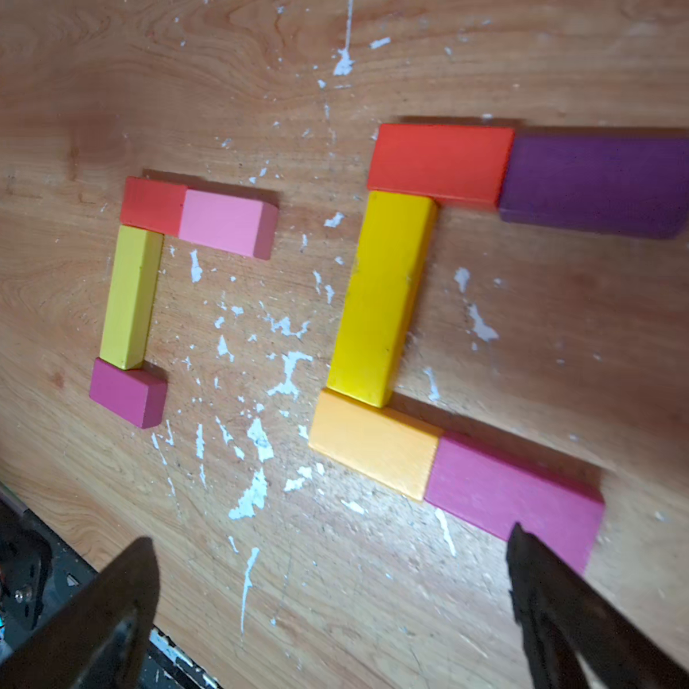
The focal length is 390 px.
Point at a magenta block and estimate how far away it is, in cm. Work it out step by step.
Pixel: (128, 393)
Opposite edges: (121, 417), (134, 369)
Size in pixels = √((134 − 121)² + (417 − 369)²) = 50 px
Real size ≈ 3.2 cm
Depth = focal length × real size / size in pixels = 390 × 3.2 / 50 = 25.0 cm
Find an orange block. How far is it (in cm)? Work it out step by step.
Pixel: (438, 161)
Opposite edges: (374, 150), (505, 170)
Size in pixels = √((505 − 374)² + (170 − 150)²) = 133 px
Real size ≈ 5.8 cm
Depth = focal length × real size / size in pixels = 390 × 5.8 / 133 = 17.0 cm
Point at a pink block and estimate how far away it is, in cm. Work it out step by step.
Pixel: (484, 484)
Opposite edges: (499, 537), (527, 467)
Size in pixels = √((527 − 499)² + (537 − 467)²) = 75 px
Real size ≈ 2.8 cm
Depth = focal length × real size / size in pixels = 390 × 2.8 / 75 = 14.6 cm
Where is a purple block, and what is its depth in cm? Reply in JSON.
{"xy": [611, 185], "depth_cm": 13.7}
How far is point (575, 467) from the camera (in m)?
0.154
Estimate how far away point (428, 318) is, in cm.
18.2
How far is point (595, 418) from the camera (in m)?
0.151
